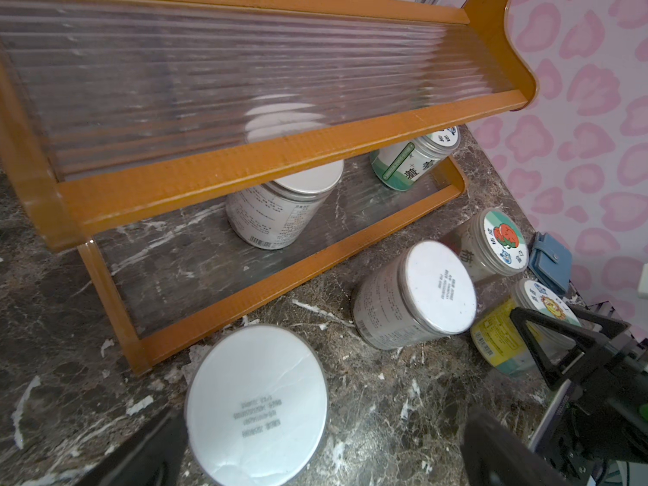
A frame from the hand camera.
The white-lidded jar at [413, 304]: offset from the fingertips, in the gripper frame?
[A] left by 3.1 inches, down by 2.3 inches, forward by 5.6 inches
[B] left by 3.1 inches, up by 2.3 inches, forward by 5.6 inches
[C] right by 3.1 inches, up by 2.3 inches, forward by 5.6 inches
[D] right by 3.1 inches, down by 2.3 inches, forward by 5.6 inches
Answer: D
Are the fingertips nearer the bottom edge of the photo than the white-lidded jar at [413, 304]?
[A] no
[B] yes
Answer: B
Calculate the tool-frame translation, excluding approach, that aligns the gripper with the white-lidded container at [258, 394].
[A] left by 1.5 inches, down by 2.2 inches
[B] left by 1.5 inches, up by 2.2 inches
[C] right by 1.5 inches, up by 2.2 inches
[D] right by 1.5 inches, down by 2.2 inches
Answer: A
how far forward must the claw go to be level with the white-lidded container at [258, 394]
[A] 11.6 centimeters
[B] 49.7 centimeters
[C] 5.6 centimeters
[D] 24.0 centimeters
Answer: C
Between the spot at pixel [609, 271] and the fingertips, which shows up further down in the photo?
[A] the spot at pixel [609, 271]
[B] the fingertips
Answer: B
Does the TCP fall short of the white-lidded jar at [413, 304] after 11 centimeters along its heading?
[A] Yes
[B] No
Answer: A
